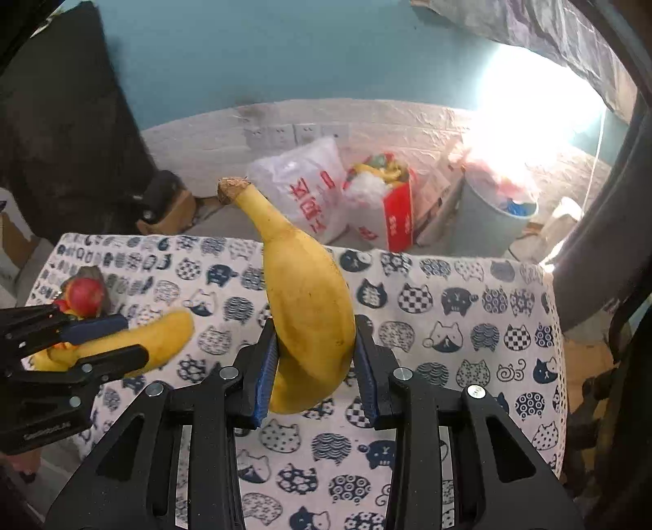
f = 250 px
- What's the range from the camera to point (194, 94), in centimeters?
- 63.1 centimeters
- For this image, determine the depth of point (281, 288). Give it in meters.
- 0.095 meters
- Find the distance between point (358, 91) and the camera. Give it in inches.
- 22.5 inches
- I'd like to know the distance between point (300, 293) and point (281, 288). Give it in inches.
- 0.3 inches
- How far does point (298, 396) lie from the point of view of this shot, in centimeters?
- 11.7 centimeters
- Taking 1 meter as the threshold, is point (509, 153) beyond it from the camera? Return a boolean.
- False
